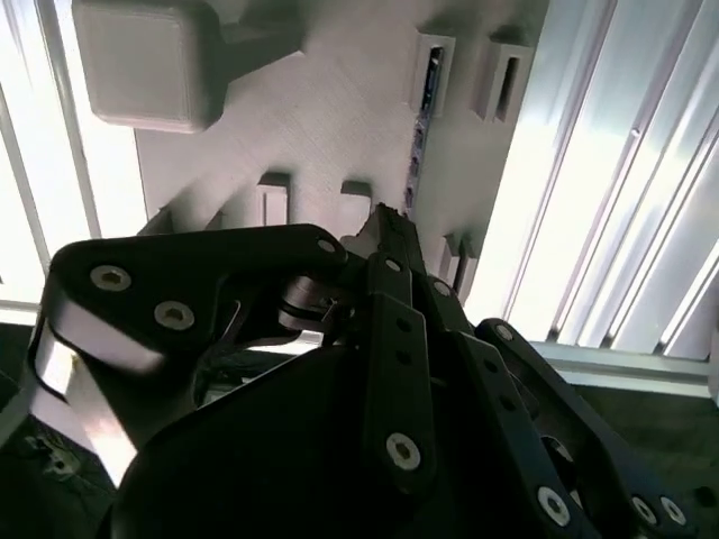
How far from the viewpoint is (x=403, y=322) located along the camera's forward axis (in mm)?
99

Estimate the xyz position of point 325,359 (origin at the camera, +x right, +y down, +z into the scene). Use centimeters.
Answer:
(-0.6, 1.8, 8.7)

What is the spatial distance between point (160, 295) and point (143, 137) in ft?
0.672

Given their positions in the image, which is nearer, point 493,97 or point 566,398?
point 566,398

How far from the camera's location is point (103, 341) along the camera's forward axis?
0.235 ft

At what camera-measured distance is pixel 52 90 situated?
0.243m

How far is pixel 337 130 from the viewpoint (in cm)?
24.1

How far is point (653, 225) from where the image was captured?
26.7cm

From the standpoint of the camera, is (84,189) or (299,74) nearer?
(299,74)

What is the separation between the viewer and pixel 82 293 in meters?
0.071

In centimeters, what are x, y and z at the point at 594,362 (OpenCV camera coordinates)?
(17.4, 7.1, 32.5)

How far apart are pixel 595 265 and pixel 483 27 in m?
0.163

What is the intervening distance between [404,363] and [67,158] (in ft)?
0.877

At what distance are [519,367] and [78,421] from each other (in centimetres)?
9.9

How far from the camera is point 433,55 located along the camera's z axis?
7.96 inches

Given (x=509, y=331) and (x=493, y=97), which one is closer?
(x=509, y=331)

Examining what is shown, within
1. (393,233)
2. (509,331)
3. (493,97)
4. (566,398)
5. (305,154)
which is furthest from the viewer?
(305,154)

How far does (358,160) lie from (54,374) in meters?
0.194

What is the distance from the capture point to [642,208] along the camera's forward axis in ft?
0.861

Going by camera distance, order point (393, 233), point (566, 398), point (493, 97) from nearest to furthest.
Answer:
point (566, 398) < point (393, 233) < point (493, 97)

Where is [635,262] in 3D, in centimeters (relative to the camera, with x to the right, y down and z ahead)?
(17.6, -0.2, 28.1)

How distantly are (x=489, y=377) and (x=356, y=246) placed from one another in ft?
0.212

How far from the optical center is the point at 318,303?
0.380 feet
